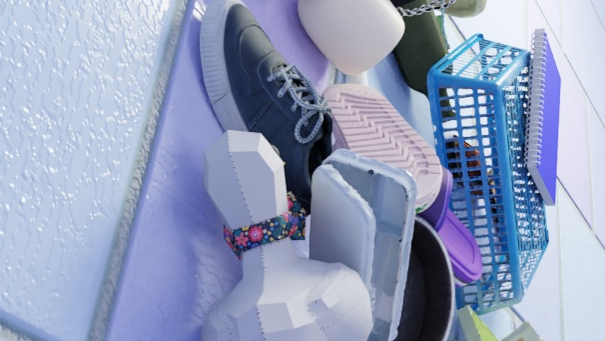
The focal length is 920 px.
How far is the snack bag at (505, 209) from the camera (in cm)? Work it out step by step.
Edge pixels: (498, 171), (507, 260)
Physical size across the line of sight ≈ 14.4 cm
Size in pixels = √((507 - 498)² + (260 - 171)²) = 89 px
Depth = focal length · physical size / size in pixels = 920 · 14.4 / 89 = 148.9 cm
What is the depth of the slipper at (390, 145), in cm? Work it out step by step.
Edge pixels: (322, 94), (441, 185)
Physical size across the line of sight ≈ 15.9 cm
Size in pixels = √((441 - 322)² + (185 - 94)²) = 150 px
Depth = focal length · physical size / size in pixels = 920 · 15.9 / 150 = 97.5 cm
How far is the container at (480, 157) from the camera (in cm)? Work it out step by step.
Edge pixels: (475, 35), (504, 308)
Physical size across the line of sight ≈ 38.5 cm
Size in pixels = √((504 - 475)² + (308 - 35)²) = 275 px
Depth = focal length · physical size / size in pixels = 920 · 38.5 / 275 = 128.8 cm
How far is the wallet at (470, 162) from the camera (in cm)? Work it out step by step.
Edge pixels: (452, 136), (482, 195)
Physical size across the line of sight ≈ 9.9 cm
Size in pixels = √((482 - 452)² + (195 - 136)²) = 66 px
Depth = focal length · physical size / size in pixels = 920 · 9.9 / 66 = 138.0 cm
